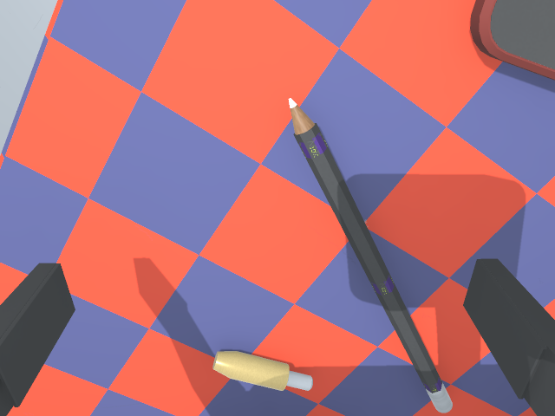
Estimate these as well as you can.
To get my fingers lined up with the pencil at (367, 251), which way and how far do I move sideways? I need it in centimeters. Measured left/right from the fingertips, the pencil at (367, 251) sits 3.1 cm right.
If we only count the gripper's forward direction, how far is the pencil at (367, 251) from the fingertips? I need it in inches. Looking down the gripper's axis, the fingertips are behind the pencil at (367, 251) by 0.9 in.
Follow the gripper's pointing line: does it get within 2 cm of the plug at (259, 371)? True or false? False
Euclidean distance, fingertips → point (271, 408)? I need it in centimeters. The separation between the fingertips and point (271, 408) measures 9.4 cm.
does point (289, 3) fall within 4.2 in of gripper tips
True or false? True
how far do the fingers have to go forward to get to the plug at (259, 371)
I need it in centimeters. The along-axis distance from the fingertips to the plug at (259, 371) works out to 1.9 cm.
